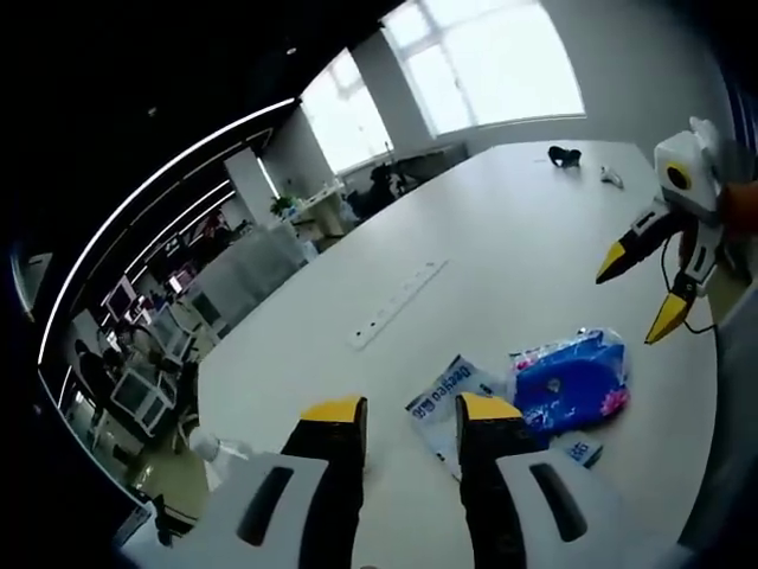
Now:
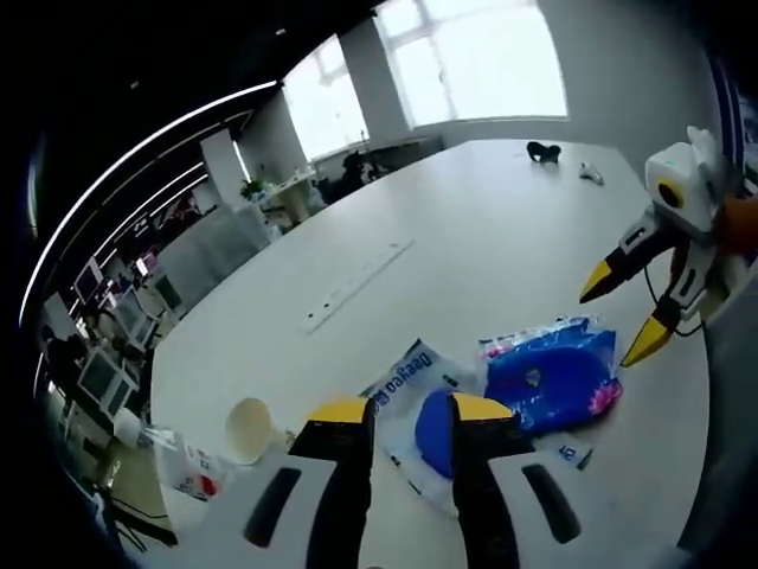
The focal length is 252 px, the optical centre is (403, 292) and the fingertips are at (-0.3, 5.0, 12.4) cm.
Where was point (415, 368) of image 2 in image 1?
[456, 379]
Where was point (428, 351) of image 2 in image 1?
[466, 364]
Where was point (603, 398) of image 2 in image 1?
[613, 402]
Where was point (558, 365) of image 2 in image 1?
[575, 375]
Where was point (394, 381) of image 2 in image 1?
[439, 390]
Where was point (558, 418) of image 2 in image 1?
[573, 419]
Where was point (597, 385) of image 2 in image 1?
[608, 391]
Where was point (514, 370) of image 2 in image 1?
[538, 379]
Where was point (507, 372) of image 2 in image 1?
[532, 382]
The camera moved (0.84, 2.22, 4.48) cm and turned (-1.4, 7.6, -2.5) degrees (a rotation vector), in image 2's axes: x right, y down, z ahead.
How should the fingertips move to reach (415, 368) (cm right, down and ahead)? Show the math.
Same point in image 1: (456, 379)
Lens distortion: small
Corrected for the turn = (456, 379) rotated by (1.4, -7.6, 2.5) degrees = (418, 372)
Shift in y = 372 − 368 = 4 px, too small to triangulate
Estimated depth ≈ 26.1 cm
Right of the camera ≈ 1.2 cm
Down from the camera ≈ 8.1 cm
From the fingertips = (right, down, depth) − fingertips = (1.2, 8.1, 26.1) − (-0.3, 5.0, 12.4) = (1.5, 3.1, 13.7) cm
Would closing now pinch that exact spot? no
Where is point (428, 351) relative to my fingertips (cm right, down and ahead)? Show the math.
Same point in image 1: (466, 364)
Lens distortion: small
Corrected for the turn = (466, 364) rotated by (1.4, -7.6, 2.5) degrees = (428, 358)
Shift in y = 358 − 351 = 7 px, too small to triangulate
Estimated depth ≈ 27.2 cm
Right of the camera = (x − centre x) × depth ÷ focal length = (428 − 403) × 27.2 ÷ 252 = 2.7 cm
Down from the camera = (y − centre y) × depth ÷ focal length = (351 − 292) × 27.2 ÷ 252 = 6.4 cm
From the fingertips = (right, down, depth) − fingertips = (2.7, 6.4, 27.2) − (-0.3, 5.0, 12.4) = (3.0, 1.4, 14.8) cm
Would closing now pinch that exact spot? no
